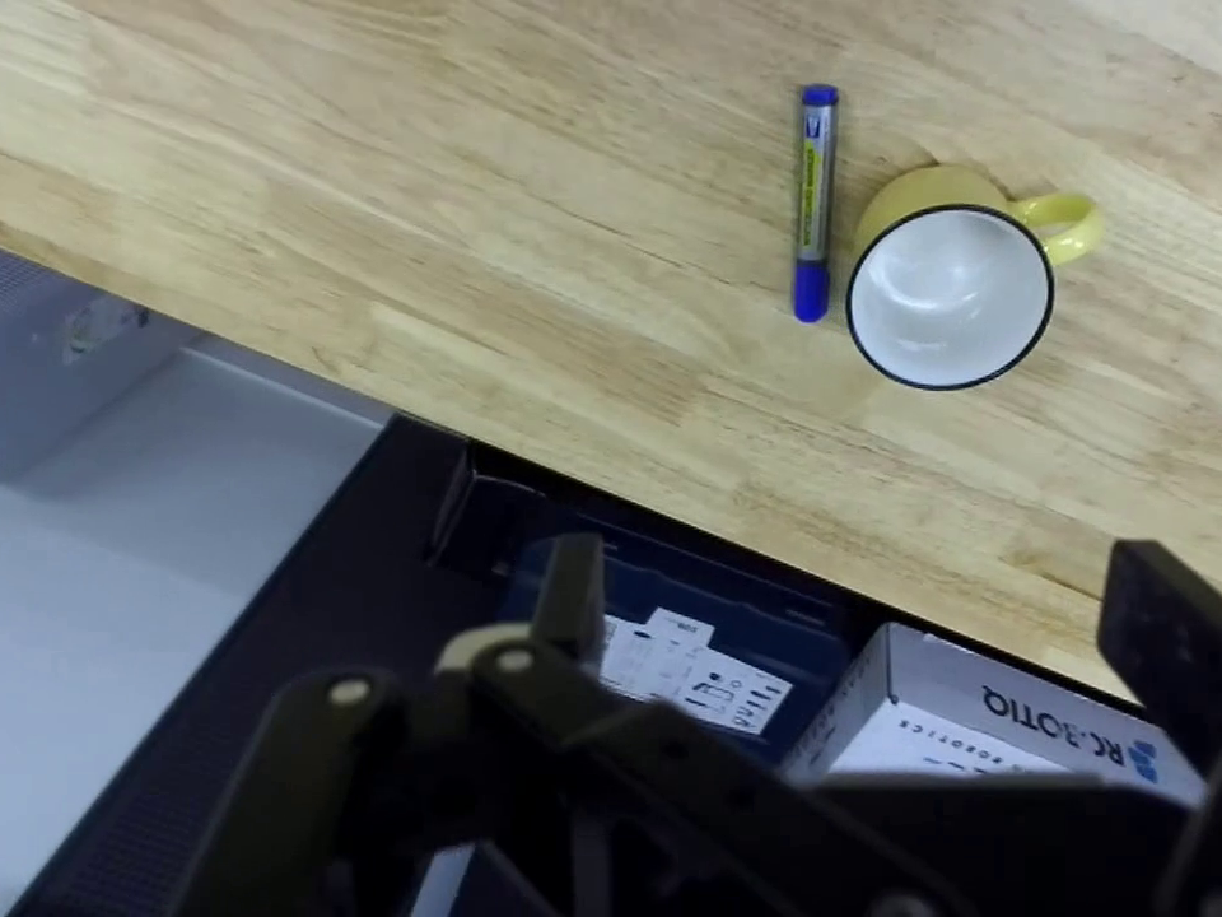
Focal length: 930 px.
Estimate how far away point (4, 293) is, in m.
0.944
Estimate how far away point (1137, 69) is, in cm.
45.9
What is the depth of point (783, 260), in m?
0.535
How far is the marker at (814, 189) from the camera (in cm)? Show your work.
Actual size ≈ 12.7 cm
Edge pixels: (808, 323), (819, 85)
Apparent size = √((819 − 808)² + (323 − 85)²) = 238 px
Distance = focal length × actual size / apparent size = 930 × 12.7 / 238 = 49.6 cm
